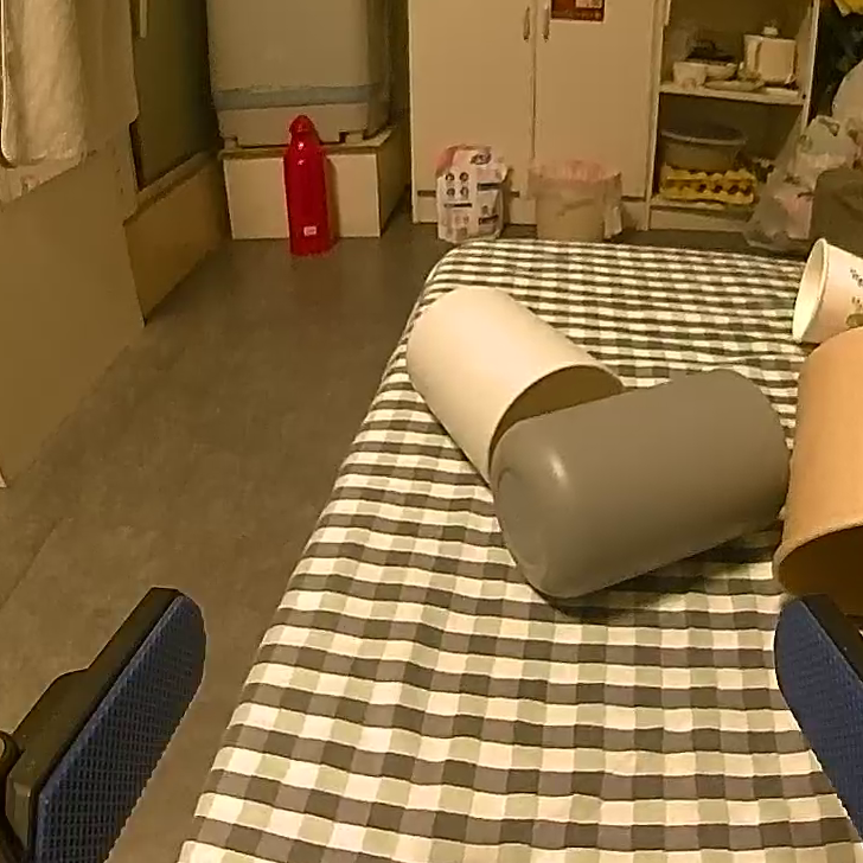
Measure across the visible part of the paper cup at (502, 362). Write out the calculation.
Real size: about 6.6 cm
Opposite edges: (434, 412), (551, 328)
Apparent size = sqrt((551 - 434)^2 + (412 - 328)^2) = 144 px
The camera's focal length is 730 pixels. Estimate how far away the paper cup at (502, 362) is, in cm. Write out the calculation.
Depth = focal length * real size / apparent size = 730 * 6.6 / 144 = 33.5 cm
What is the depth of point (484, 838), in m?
0.188
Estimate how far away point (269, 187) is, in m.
2.002
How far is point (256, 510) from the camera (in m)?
1.075
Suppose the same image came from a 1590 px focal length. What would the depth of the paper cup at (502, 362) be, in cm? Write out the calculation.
Depth = focal length * real size / apparent size = 1590 * 6.6 / 144 = 72.9 cm
